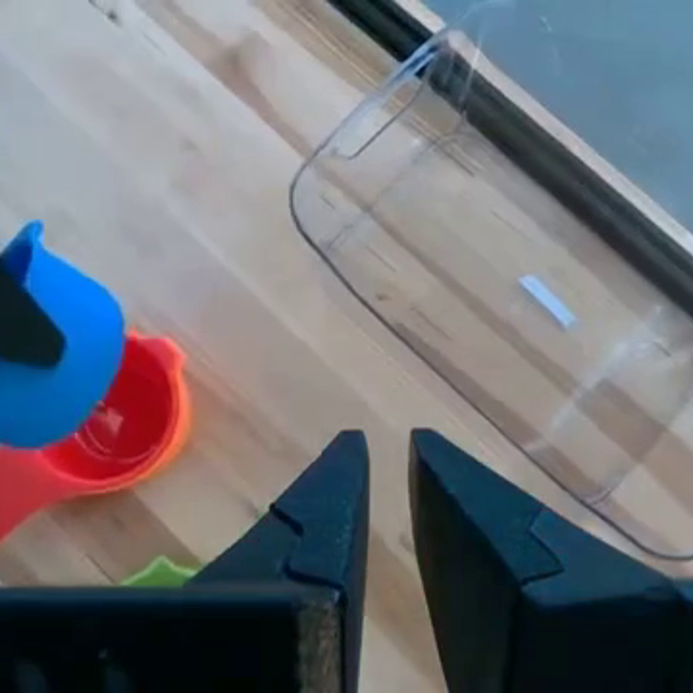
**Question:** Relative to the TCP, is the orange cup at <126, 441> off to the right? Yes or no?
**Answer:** No.

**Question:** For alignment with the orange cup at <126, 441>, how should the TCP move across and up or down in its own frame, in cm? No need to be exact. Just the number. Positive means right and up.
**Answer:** [-13, -12]

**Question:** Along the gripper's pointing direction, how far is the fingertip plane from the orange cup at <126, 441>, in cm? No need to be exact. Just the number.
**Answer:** 22

